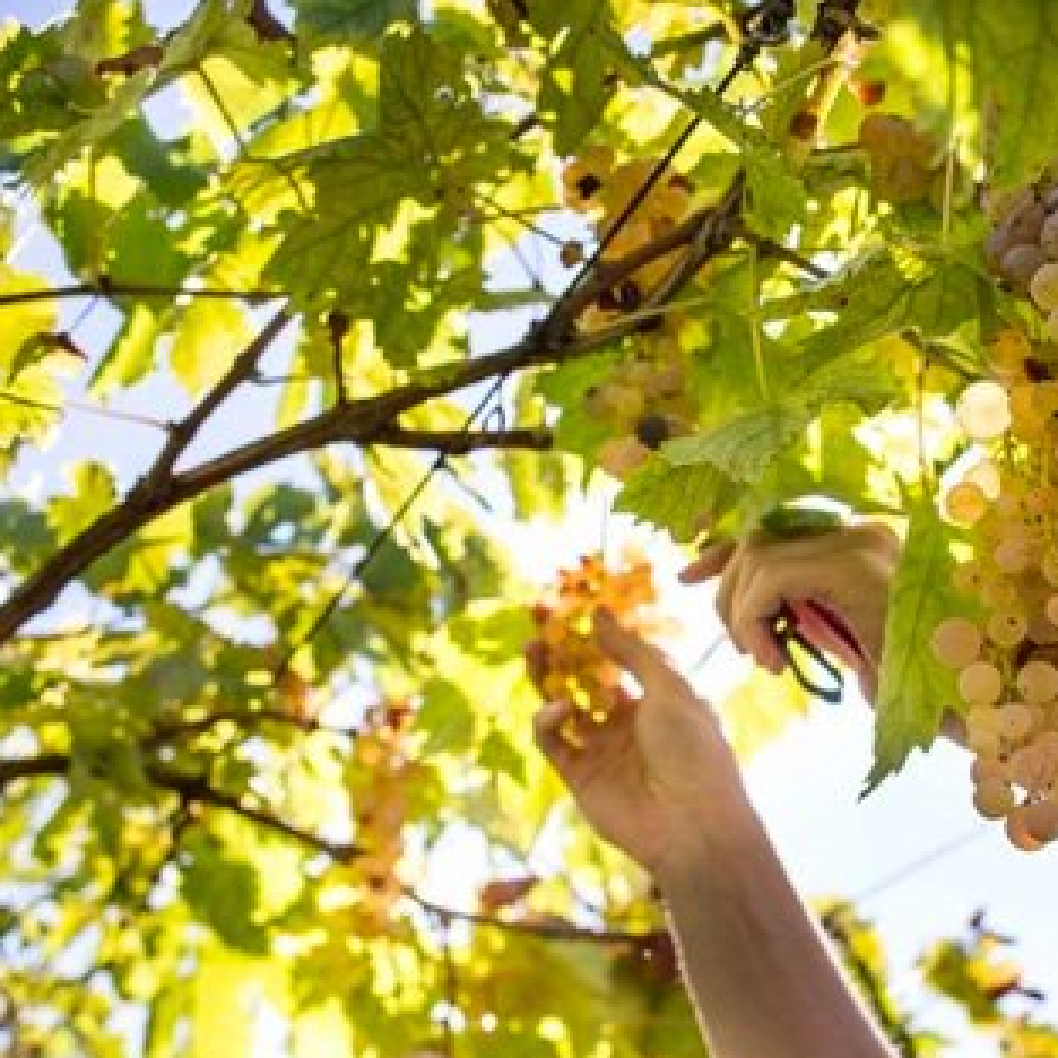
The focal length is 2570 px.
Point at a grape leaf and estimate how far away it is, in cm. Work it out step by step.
Position in the image: (913, 642)
Endpoints: (883, 781), (934, 500)
Size in the image = √((934 − 883)² + (781 − 500)²) = 286 px
Physical size ≈ 10.1 cm
Distance from the camera = focal length × physical size / size in the image = 2570 × 10.1 / 286 = 90.8 cm
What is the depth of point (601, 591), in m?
1.255
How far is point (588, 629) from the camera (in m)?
1.267
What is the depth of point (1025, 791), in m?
0.844
